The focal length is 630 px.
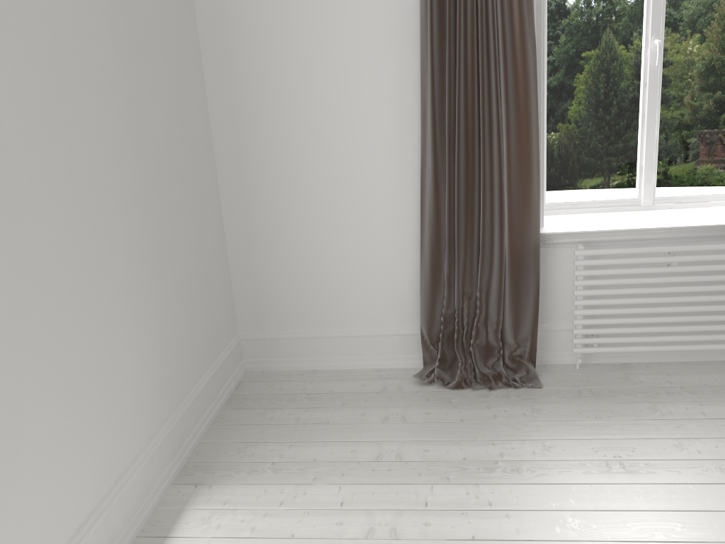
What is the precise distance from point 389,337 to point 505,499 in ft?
3.90

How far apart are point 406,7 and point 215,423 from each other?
6.55 ft

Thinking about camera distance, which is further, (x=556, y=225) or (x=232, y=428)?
(x=556, y=225)

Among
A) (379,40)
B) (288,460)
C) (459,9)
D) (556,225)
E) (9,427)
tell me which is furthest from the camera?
(556,225)

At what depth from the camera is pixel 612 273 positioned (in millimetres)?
2840

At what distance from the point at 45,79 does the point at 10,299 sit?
615 millimetres

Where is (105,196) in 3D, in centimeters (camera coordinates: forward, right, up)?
(199, -81, 24)

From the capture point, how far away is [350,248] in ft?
10.0

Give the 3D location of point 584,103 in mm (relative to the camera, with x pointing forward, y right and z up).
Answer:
(3096, 1095, 829)

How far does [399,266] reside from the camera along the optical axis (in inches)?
120

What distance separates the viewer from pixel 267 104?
2904 millimetres

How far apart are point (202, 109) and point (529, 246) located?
63.2 inches

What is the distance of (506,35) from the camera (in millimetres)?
2599

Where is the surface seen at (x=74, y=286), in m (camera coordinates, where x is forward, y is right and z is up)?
(1.80, -0.82, -0.04)

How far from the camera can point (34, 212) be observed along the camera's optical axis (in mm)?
1633

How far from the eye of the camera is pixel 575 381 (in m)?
2.89

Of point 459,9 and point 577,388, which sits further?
point 577,388

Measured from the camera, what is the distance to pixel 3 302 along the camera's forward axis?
1.50 metres

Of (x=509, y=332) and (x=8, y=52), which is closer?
(x=8, y=52)

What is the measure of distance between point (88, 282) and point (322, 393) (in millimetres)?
1364

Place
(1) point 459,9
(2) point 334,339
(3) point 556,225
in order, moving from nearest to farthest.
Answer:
(1) point 459,9, (3) point 556,225, (2) point 334,339

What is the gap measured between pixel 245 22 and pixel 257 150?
0.57 metres

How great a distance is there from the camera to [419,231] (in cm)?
299
